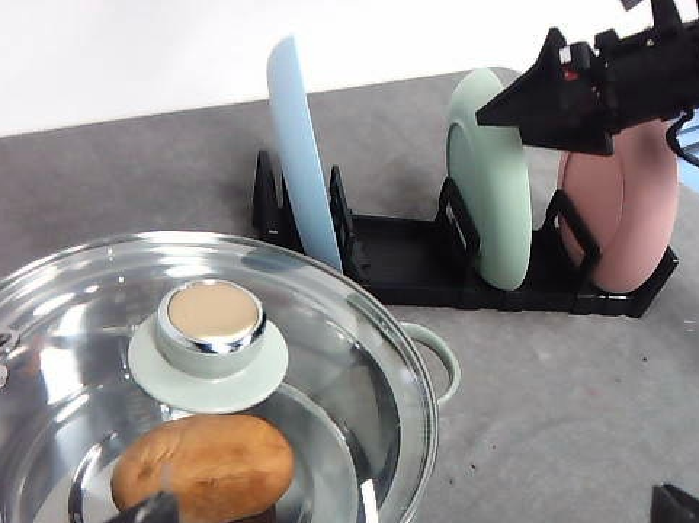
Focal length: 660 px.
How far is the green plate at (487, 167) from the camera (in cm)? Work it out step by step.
Real size ≈ 19.6 cm
Edges: (469, 72), (509, 290)
Size in pixels = √((509 − 469)² + (290 − 72)²) = 222 px
Depth = focal length × real size ÷ size in pixels = 660 × 19.6 ÷ 222 = 58.3 cm
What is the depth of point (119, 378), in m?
0.396
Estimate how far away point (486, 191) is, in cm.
56.0
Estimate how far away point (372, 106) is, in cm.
90.7
